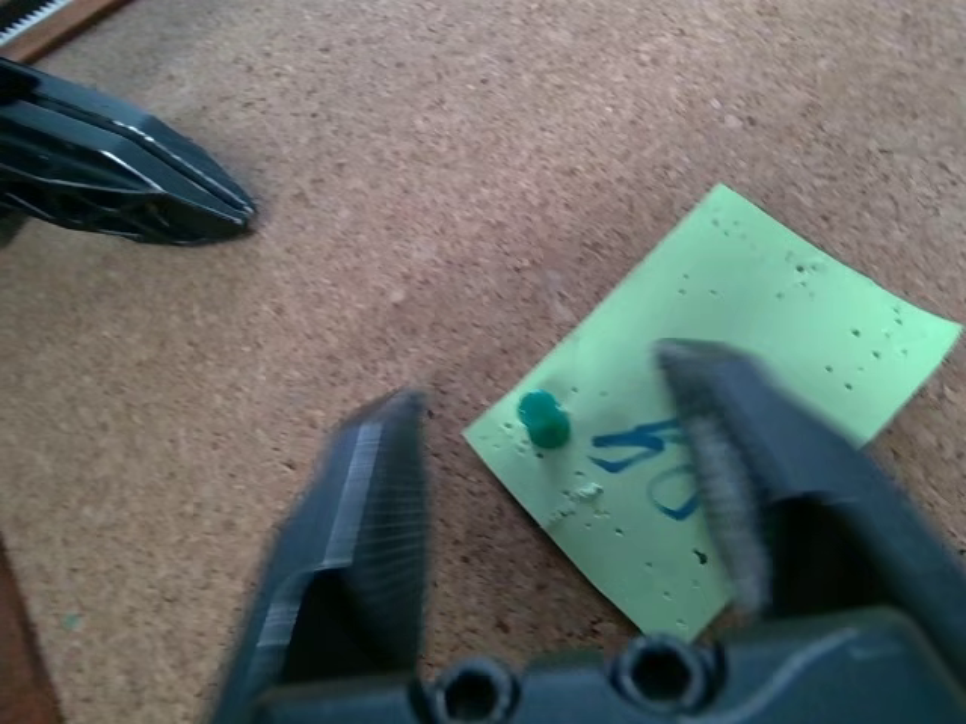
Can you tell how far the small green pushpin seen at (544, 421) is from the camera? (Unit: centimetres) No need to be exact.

approximately 11 cm

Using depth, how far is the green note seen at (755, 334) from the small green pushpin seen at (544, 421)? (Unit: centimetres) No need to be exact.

approximately 5 cm

